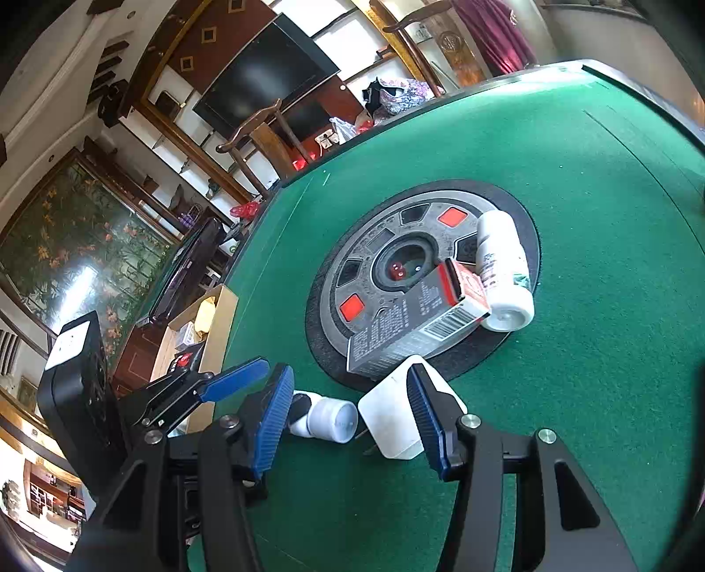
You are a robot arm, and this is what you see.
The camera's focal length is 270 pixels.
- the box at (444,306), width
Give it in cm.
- 3.8 centimetres.
